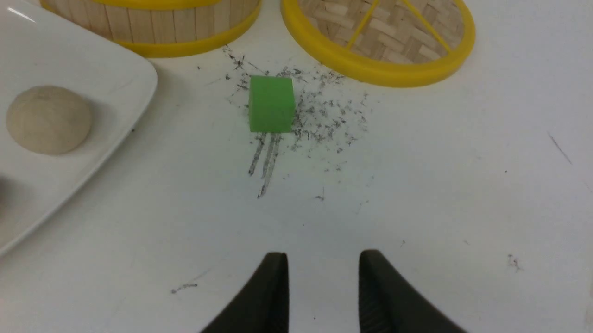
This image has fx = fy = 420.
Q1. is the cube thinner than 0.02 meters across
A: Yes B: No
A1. B

